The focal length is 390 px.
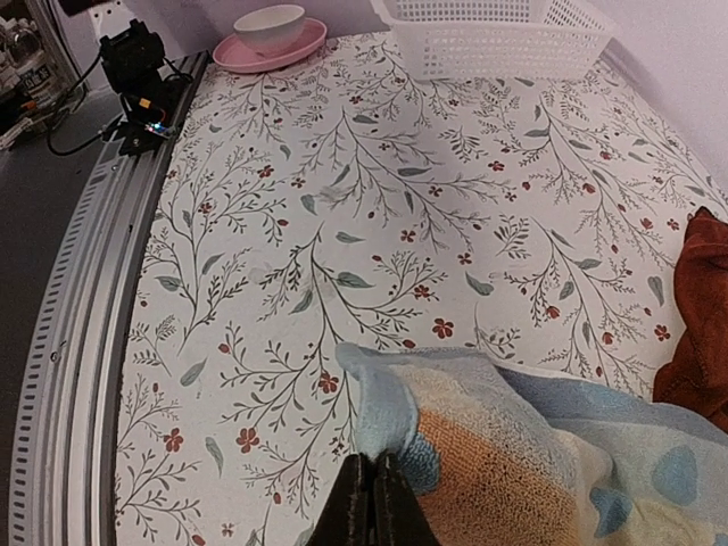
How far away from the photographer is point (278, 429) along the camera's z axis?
0.841ft

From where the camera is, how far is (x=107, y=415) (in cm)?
26.4

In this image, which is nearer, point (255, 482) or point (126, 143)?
point (255, 482)

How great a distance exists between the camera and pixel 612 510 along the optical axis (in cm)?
18.2

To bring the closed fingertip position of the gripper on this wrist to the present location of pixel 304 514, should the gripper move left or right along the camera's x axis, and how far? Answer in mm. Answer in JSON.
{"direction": "left", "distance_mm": 43}

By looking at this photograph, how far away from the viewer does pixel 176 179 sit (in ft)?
1.371

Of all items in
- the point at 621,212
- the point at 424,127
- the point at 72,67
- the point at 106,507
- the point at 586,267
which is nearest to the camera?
the point at 106,507

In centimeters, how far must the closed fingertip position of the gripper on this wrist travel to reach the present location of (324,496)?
17.0

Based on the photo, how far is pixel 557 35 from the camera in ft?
1.286

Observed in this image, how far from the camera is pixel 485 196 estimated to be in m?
0.362

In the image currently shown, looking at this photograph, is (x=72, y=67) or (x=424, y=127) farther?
(x=72, y=67)

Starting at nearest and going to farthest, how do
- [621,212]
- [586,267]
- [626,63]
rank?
[586,267], [621,212], [626,63]

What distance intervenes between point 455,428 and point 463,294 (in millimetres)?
217

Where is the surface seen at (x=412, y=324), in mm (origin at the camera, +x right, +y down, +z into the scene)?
(36, 42, 295)

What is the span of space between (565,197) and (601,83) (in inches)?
11.92

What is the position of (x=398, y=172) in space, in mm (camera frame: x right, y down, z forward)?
(33, -100, 388)

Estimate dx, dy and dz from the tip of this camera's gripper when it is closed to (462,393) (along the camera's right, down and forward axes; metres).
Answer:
(0.026, -0.017, 0.012)

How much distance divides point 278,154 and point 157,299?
209 mm

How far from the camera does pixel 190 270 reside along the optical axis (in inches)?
13.43

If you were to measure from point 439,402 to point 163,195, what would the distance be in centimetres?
41.6

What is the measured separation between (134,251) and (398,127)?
0.326 meters

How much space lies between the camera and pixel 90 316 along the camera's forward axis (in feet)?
1.047

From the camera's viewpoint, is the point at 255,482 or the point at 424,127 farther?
the point at 424,127

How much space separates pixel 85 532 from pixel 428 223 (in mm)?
407

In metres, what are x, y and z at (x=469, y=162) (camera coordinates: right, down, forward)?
(0.109, -0.114, 0.390)

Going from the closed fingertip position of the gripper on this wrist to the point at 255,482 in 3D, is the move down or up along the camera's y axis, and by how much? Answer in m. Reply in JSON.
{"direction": "down", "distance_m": 0.096}

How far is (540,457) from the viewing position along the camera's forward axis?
0.317 ft
